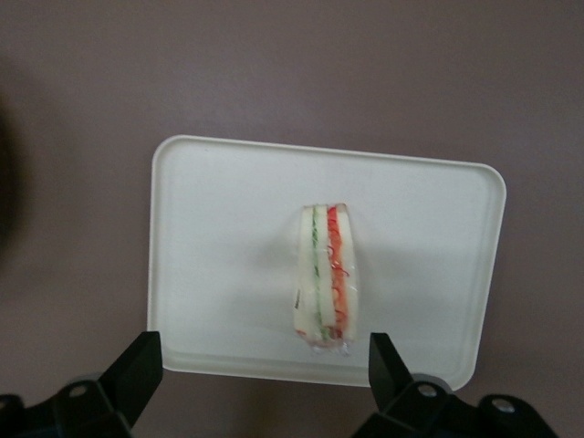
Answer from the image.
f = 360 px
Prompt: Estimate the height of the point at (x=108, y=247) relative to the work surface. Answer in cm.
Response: ~0.0 centimetres

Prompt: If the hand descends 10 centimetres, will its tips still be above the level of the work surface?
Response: Yes

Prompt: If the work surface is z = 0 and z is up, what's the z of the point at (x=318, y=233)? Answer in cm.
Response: ~3.1 centimetres

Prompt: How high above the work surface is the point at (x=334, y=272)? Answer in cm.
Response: ~6.6 centimetres

